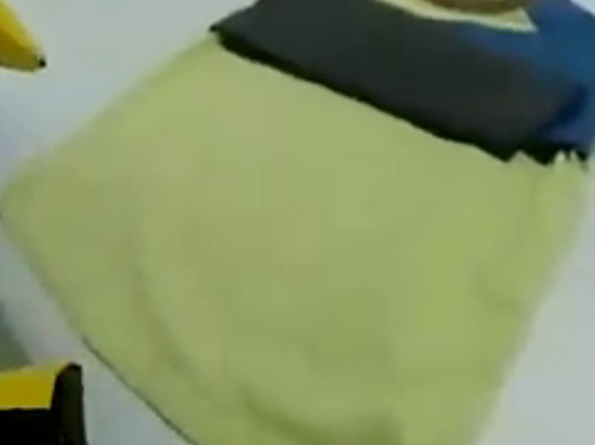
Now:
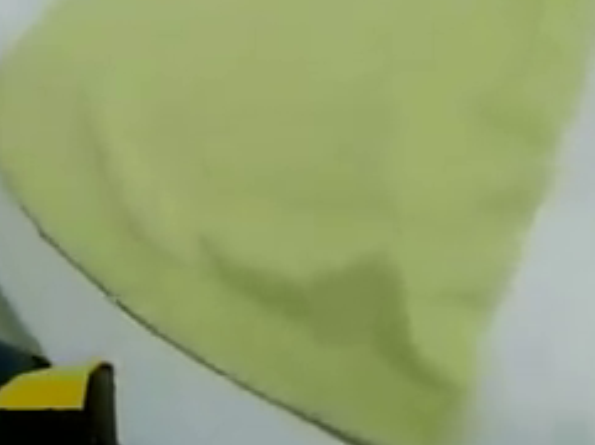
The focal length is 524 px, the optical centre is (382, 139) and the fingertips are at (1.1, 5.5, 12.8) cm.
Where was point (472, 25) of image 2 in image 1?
[470, 214]
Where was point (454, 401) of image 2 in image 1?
out of view
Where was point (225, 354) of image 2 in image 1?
out of view
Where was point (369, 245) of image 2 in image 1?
[373, 403]
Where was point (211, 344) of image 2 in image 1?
out of view
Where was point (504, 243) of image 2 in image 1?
[484, 398]
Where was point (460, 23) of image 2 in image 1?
[460, 210]
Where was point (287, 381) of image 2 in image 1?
out of view
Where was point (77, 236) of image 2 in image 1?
[124, 356]
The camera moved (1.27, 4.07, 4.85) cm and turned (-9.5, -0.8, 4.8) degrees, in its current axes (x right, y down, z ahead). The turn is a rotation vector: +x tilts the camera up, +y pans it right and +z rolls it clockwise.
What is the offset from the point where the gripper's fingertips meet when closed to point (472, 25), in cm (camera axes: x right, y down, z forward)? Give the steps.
Match in image 1: (470, 214)
Lens distortion: small
Corrected for the turn = (470, 214) rotated by (9.5, 0.8, -4.8) degrees = (479, 119)
Shift in y = 119 - 25 = 94 px
Pixels from centre = 119 - 139 = -20 px
Depth = (focal length * move down - pixels from centre * move ahead) / shift = (524 * 4.07 - (-20) * 4.85) / 94 = (2132.68 - (-97)) / 94 = 2229.68 / 94 = 23.7 cm
Right of the camera: about 4.2 cm
Down from the camera: about -5.3 cm
From the fingertips = (right, down, depth) - fingertips = (4.2, -5.3, 23.7) - (1.1, 5.5, 12.8) = (3.1, -10.8, 10.9) cm
Between the fingers? no
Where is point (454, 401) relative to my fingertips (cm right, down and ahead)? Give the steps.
Match in image 1: out of view, so can't triangulate
Depth by eye: about 13.8 cm
Right of the camera: about 2.1 cm
Down from the camera: about 7.6 cm
From the fingertips = (right, down, depth) - fingertips = (2.1, 7.6, 13.8) - (1.1, 5.5, 12.8) = (1.0, 2.1, 1.0) cm
Between the fingers? no
